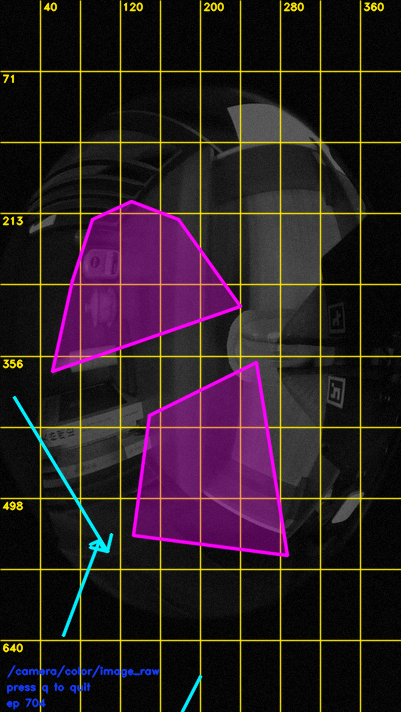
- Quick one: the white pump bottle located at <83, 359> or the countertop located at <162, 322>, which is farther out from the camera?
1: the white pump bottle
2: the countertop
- 1
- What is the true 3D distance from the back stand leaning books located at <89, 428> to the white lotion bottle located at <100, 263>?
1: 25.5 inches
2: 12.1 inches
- 2
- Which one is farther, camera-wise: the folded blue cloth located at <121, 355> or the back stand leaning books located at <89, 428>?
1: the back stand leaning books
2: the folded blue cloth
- 2
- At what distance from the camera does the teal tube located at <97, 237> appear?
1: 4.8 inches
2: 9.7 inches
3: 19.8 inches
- 2
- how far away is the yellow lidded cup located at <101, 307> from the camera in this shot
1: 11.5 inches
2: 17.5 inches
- 1
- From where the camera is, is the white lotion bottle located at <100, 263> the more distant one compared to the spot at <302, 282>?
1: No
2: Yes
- 2
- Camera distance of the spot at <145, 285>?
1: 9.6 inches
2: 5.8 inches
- 1
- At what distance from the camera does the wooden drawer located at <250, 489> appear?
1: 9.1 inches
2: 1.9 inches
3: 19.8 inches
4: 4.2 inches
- 1
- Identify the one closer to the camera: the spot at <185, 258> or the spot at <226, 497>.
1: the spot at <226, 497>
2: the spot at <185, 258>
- 2
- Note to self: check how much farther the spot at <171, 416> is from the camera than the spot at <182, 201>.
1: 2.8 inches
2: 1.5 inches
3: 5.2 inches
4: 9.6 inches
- 1
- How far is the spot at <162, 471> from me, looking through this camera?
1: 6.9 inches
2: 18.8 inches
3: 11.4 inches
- 3
